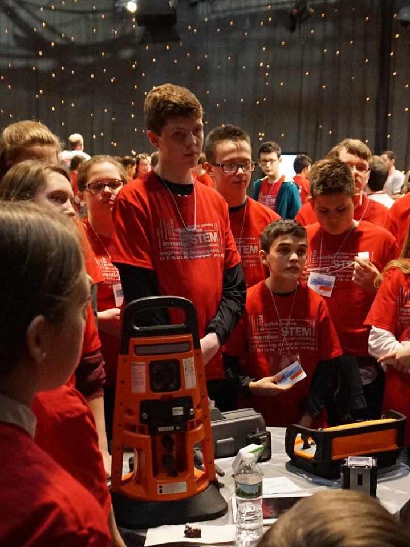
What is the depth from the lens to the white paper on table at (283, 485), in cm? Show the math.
Opposite edges: (262, 491), (300, 487)
True span across the line of sight ≈ 10.4 cm
Span in pixels = sqrt((300 - 262)^2 + (491 - 487)^2) = 38 px
Focal length ≈ 680 px
Distance from the camera = focal length * true span / span in pixels = 680 * 10.4 / 38 = 186.1 cm
